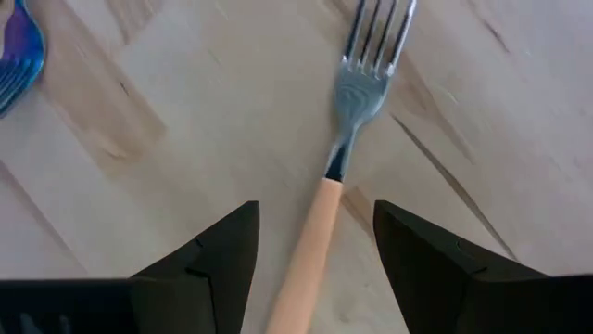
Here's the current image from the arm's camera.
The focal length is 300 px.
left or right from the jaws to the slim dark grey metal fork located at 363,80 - Right
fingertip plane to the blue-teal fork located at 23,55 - 3.0 inches
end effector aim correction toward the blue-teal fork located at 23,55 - Left: 6.2 inches, up: 2.2 inches
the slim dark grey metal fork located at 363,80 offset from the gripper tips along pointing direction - 2.0 inches
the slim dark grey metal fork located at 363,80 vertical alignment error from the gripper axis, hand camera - Up: 1.7 inches
